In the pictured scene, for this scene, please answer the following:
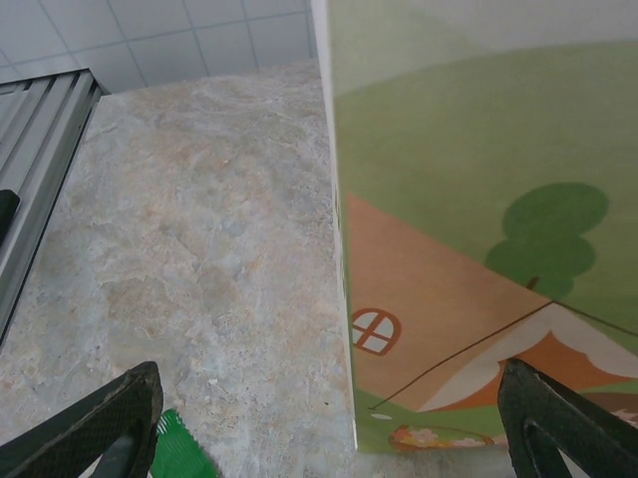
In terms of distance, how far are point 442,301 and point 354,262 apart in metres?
0.022

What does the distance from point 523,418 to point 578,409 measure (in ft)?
0.061

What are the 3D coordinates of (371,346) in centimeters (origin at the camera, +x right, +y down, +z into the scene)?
(1.2, 2.6, 9.7)

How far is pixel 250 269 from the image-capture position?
10.50 inches

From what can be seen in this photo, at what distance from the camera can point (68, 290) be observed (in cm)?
27.1

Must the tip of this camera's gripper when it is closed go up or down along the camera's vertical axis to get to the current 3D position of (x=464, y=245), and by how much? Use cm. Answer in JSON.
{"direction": "up", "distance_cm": 3.4}

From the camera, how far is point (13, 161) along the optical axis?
1.219ft

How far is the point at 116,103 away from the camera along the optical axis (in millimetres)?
425

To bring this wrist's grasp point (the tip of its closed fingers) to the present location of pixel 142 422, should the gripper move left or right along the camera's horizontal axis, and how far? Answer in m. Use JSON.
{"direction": "left", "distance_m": 0.042}

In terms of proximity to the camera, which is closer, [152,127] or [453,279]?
[453,279]

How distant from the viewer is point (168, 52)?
0.473m

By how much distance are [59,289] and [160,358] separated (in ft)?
0.340

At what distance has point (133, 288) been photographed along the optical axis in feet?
0.874

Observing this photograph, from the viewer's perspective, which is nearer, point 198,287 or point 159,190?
point 198,287

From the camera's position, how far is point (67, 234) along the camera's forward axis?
0.306 metres

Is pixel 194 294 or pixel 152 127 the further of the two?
pixel 152 127

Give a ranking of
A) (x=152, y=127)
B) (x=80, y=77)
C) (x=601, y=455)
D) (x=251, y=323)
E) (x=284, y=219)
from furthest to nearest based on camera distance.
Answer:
(x=80, y=77)
(x=152, y=127)
(x=284, y=219)
(x=251, y=323)
(x=601, y=455)

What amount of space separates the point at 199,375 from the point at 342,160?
0.203 meters

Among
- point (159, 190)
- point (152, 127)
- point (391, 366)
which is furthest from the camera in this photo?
point (152, 127)

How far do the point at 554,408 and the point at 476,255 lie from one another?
0.108 ft

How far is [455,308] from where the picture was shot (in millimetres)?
82

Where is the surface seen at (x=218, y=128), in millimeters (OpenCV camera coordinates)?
(-100, -106, 374)

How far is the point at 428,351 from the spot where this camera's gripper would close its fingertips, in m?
0.025

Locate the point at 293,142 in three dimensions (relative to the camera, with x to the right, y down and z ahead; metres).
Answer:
(-0.026, -0.087, 0.350)

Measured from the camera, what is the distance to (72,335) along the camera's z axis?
0.248 m

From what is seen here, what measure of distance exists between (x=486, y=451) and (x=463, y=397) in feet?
0.308

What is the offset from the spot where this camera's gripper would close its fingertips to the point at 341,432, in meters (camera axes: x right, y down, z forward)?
(0.007, 0.064, 0.102)
